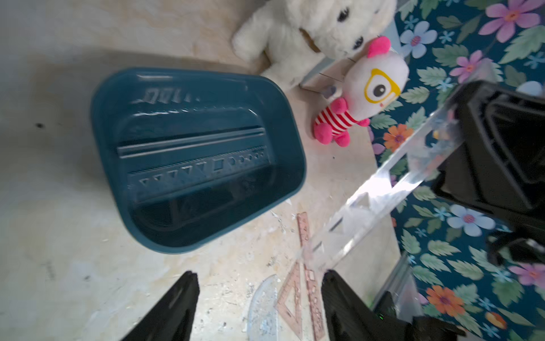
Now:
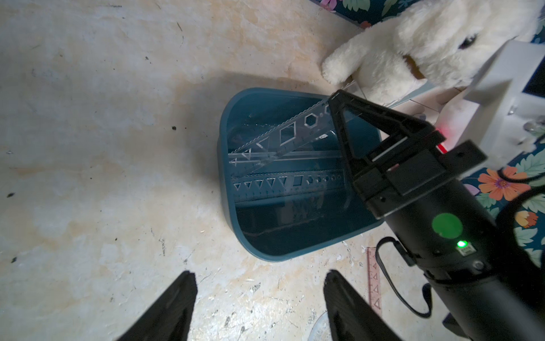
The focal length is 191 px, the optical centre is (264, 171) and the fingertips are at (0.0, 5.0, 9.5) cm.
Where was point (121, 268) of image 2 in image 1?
out of view
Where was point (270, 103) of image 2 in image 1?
[163, 86]
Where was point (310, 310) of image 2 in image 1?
[247, 284]
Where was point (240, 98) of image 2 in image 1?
[117, 81]
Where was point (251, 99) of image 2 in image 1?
[134, 81]
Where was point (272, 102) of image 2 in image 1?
[166, 83]
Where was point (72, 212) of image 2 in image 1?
out of view
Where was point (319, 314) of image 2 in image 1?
[257, 286]
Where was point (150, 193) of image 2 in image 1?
[16, 211]
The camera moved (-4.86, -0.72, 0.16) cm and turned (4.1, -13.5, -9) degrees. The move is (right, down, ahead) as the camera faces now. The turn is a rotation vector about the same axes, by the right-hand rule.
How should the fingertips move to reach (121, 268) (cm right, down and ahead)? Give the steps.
In image 1: out of view, so can't triangulate
Depth ≈ 17.9 cm
Right of the camera ≈ -13.4 cm
Down from the camera ≈ 8.6 cm
Offset = (right, down, depth) - fingertips = (-13.4, 8.6, 17.9) - (0.0, 5.0, 9.5) = (-13.4, 3.6, 8.4) cm
If I closed now, would that point be between the fingertips? no
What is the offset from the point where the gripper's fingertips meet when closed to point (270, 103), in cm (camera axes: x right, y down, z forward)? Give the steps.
In image 1: (163, 86)
Lens distortion: small
Without the rotation = (163, 86) rotated by (-4.1, 13.5, 9) degrees = (228, 98)
Disparity in x = 228 - 270 = -42 px
Pixels from centre = 228 - 264 = -36 px
Depth = (focal length * move right - pixels from centre * move ahead) / disparity = (191 * (-4.86) - (-36) * 0.16) / (-42) = (-928.26 - (-5.76)) / (-42) = -922.5 / (-42) = 22.0 cm
Right of the camera ≈ 0.8 cm
Down from the camera ≈ -7.3 cm
Offset = (right, down, depth) - fingertips = (0.8, -7.3, 22.0) - (0.0, 5.0, 9.5) = (0.8, -12.3, 12.5) cm
If I closed now, would that point be between the fingertips? no
